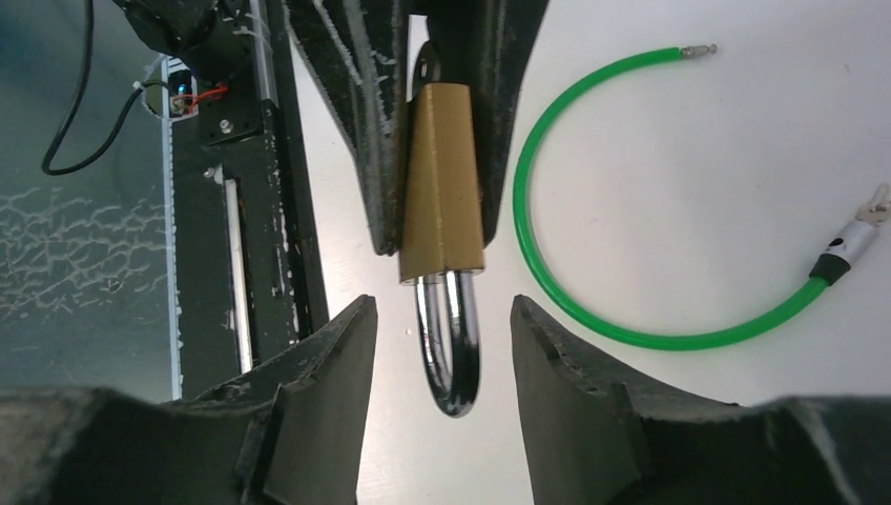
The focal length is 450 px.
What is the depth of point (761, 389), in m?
0.353
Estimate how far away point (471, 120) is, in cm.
9.6
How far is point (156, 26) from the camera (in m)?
0.413
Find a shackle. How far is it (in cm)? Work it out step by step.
Position in the image: (450, 363)
Opposite edges: (422, 347), (479, 341)
Apparent size = √((479 − 422)² + (347 − 341)²) = 57 px
Actual size ≈ 1.2 cm
Distance from the camera = focal length × actual size / apparent size = 450 × 1.2 / 57 = 9.5 cm
